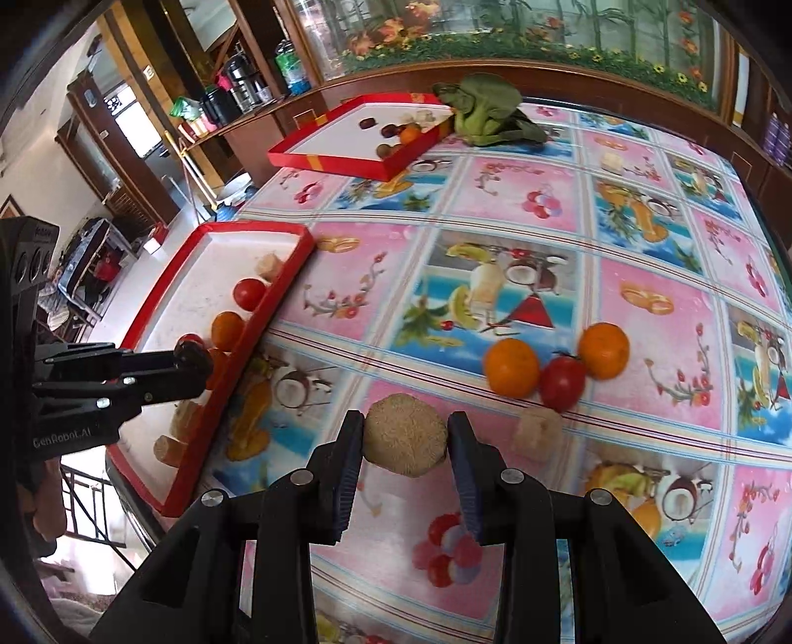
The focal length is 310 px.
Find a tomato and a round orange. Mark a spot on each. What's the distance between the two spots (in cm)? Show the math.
Tomato: at (562, 381), depth ≈ 15.1 cm
Round orange: at (510, 360), depth ≈ 16.2 cm
Offset in the image plane ≈ 3.1 cm
Depth offset = 16.2 − 15.1 = 1.1 cm
Total distance = √(offset in the image plane² + depth offset²) = √(3.1² + 1.1²) = 3.3 cm
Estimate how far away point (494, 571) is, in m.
0.128
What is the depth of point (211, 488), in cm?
18.8
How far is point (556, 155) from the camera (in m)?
0.297
